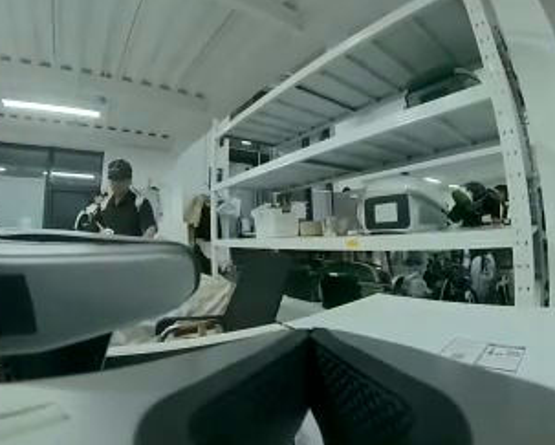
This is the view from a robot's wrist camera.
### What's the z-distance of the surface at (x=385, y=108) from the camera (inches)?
Around 59.9 inches.

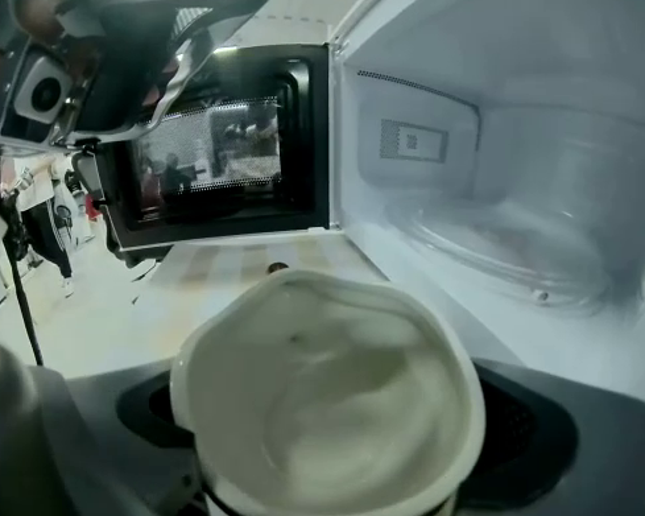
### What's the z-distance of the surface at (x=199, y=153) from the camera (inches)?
Around 8.7 inches.

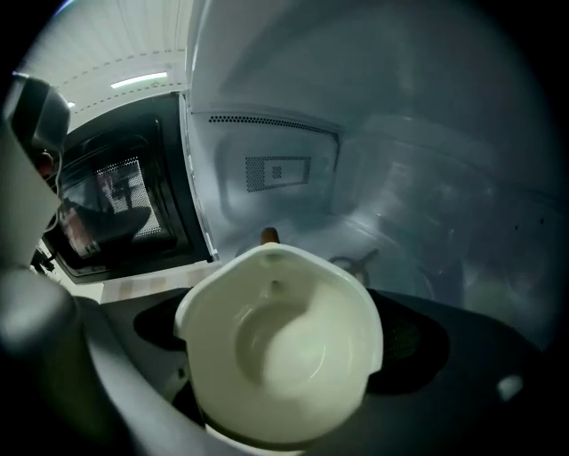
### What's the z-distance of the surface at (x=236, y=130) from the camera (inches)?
Around 5.2 inches.

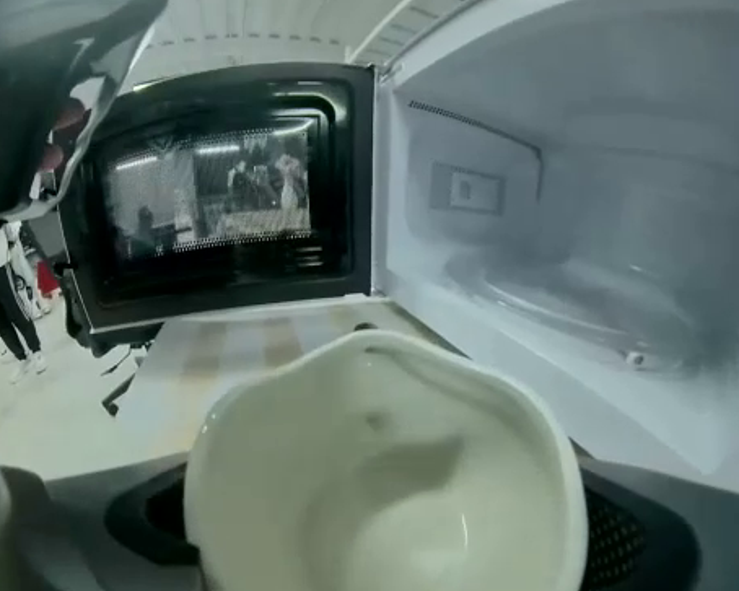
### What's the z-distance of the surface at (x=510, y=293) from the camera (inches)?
Around 7.0 inches.

